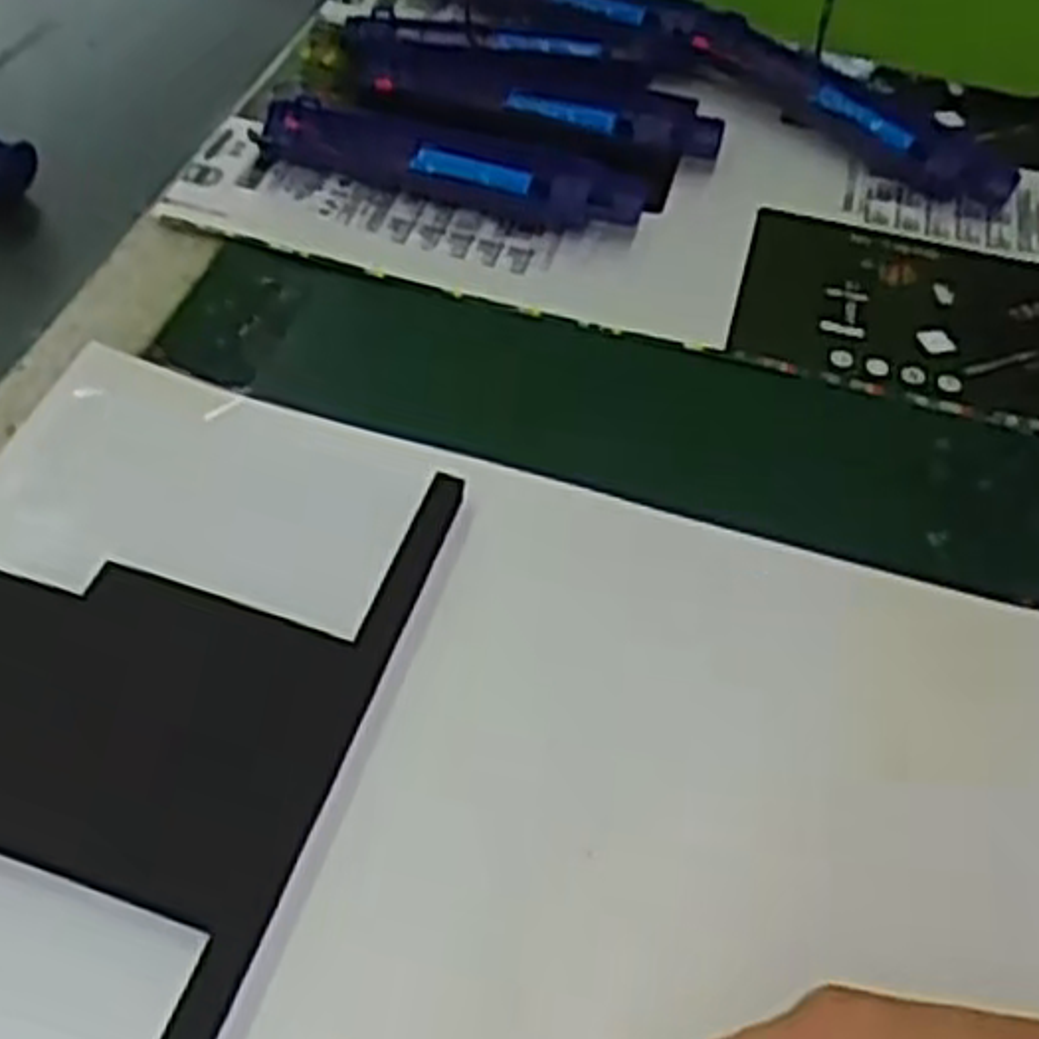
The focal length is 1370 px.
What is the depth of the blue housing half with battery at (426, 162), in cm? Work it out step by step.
Opposite edges: (264, 121), (642, 214)
Real size ≈ 16.6 cm
Apparent size = √((642 - 264)² + (214 - 121)²) = 389 px
Distance from the camera = focal length · real size / apparent size = 1370 · 16.6 / 389 = 58.5 cm
